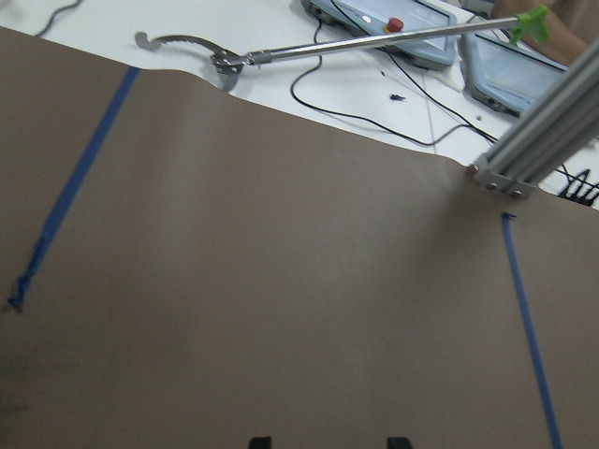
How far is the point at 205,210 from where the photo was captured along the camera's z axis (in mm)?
347

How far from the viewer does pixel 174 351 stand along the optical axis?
27.9 centimetres

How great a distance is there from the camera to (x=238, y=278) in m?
0.32

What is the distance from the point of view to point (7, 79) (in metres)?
0.36

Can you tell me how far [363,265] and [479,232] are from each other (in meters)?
0.15

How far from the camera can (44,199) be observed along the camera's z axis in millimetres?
309

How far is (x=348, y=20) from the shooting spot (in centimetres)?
74.7

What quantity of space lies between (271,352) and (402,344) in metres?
0.10

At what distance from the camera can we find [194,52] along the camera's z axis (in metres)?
0.62

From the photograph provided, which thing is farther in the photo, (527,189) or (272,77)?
(272,77)

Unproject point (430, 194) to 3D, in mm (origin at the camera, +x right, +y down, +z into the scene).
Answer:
(134, -34, 446)

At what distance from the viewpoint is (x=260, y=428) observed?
26.7 centimetres

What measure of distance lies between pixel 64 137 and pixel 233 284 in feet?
0.59

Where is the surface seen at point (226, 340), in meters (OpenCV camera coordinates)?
(-0.050, 0.076, 0.292)

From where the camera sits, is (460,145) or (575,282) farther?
(460,145)

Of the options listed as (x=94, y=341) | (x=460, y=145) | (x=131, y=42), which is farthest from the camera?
(x=460, y=145)

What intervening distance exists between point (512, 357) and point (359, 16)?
2.052 feet

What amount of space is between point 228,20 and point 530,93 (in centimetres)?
57.4

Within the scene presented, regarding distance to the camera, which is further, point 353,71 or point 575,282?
point 353,71

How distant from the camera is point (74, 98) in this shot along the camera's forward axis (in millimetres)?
368

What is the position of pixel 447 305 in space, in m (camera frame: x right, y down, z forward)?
(0.126, 0.067, 0.371)

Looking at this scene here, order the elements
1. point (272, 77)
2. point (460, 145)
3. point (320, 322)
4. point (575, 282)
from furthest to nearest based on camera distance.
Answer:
point (460, 145) > point (272, 77) > point (575, 282) > point (320, 322)

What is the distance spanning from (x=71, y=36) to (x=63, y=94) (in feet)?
0.85
